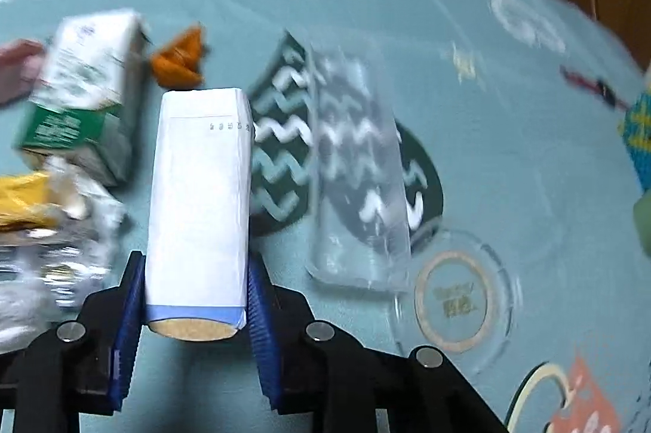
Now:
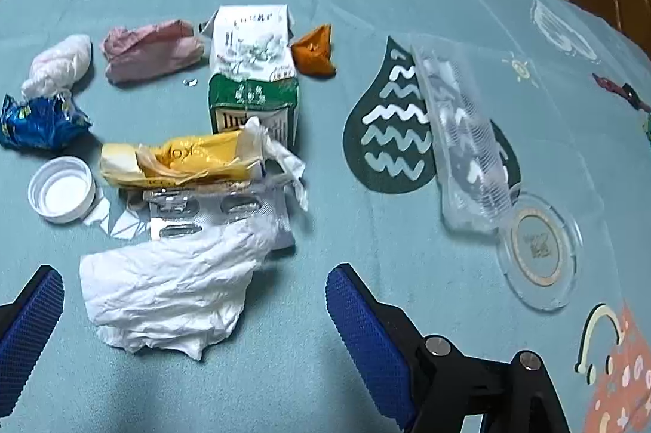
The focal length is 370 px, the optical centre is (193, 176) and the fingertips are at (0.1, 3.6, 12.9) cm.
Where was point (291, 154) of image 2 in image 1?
[106, 194]
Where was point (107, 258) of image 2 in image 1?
out of view
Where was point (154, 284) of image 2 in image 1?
out of view
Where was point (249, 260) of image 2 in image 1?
[16, 326]
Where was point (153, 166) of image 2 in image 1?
out of view
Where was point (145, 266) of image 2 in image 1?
out of view
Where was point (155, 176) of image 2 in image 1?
out of view
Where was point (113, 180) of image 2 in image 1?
out of view
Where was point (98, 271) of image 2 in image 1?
out of view
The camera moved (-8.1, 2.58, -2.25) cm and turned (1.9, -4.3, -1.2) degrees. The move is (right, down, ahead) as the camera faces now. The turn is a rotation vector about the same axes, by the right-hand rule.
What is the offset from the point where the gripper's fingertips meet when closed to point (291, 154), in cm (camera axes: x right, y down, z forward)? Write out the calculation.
Match in image 1: (106, 194)
Lens distortion: small
Corrected for the turn = (106, 194) rotated by (-1.9, 4.3, 1.2) degrees = (134, 204)
Shift in x = 134 − 291 = -157 px
Pixels from centre = 134 − 193 = -59 px
Depth = (focal length × move right − pixels from centre × move ahead) ÷ shift = (370 × (-8.1) − (-59) × (-2.25)) ÷ (-157) = (-2997 − 132.75) ÷ (-157) = -3129.75 ÷ (-157) = 19.9 cm
Right of the camera = (x − centre x) × depth ÷ focal length = (291 − 193) × 19.9 ÷ 370 = 5.3 cm
Down from the camera = (y − centre y) × depth ÷ focal length = (154 − 176) × 19.9 ÷ 370 = -1.2 cm
From the fingertips = (right, down, depth) − fingertips = (5.3, -1.2, 19.9) − (0.1, 3.6, 12.9) = (5.2, -4.8, 7.0) cm
Would the fingertips close on that exact spot? no
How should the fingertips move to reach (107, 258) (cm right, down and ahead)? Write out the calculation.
Match in image 1: out of view, so can't triangulate
Depth ≈ 14.6 cm
Right of the camera ≈ -3.5 cm
Down from the camera ≈ 3.4 cm
From the fingertips = (right, down, depth) − fingertips = (-3.5, 3.4, 14.6) − (0.1, 3.6, 12.9) = (-3.6, -0.2, 1.7) cm
Would the fingertips close on that exact spot? no
